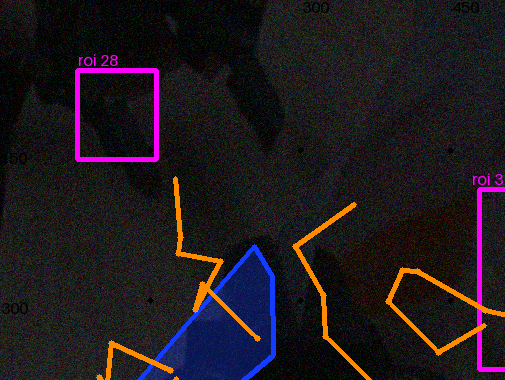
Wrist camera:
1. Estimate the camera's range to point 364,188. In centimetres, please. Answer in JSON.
{"estimate_cm": 14.2}
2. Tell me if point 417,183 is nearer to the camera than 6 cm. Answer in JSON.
{"estimate": false}
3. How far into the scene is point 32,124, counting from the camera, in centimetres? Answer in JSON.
{"estimate_cm": 46.5}
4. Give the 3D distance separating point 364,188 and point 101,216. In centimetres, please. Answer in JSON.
{"estimate_cm": 25.7}
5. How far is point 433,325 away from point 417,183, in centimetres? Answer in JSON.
{"estimate_cm": 6.3}
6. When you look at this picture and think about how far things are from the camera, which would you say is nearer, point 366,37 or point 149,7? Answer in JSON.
{"estimate": "point 149,7"}
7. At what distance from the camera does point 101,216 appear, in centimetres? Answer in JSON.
{"estimate_cm": 37.0}
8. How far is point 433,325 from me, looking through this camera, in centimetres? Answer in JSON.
{"estimate_cm": 19.1}
